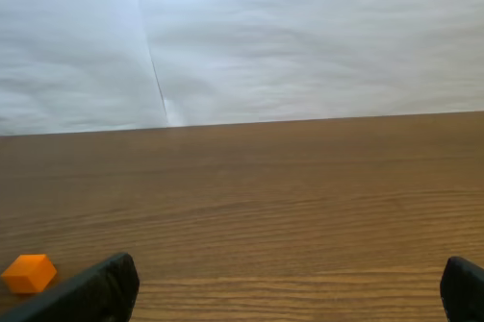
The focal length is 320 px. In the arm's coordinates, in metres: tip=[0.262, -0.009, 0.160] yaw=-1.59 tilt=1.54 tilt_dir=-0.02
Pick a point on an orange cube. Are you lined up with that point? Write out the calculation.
Orange cube: at (27, 277)
Spot straight below the gripper: below the image
Gap right in the image ≈ -0.258 m
Gap up in the image ≈ 0.131 m
Image right, in the arm's axes = (cos(yaw), sin(yaw)) = (cos(-1.59), sin(-1.59)) = (-0.019, -1.000)
Image up, in the arm's axes = (-sin(yaw), cos(yaw)) = (1.000, -0.019)
Move = gap right × image right + gap up × image up = -0.258 × (-0.019, -1.000) + 0.131 × (1.000, -0.019) = (0.136, 0.256) m
Target = tip + move = (0.262, -0.009) + (0.136, 0.256) = (0.398, 0.247) m
Distance to move = √(0.136² + 0.256²) = 0.290 m
Lined up (within 0.02 m)? 0.290 ≥ 0.02, so no
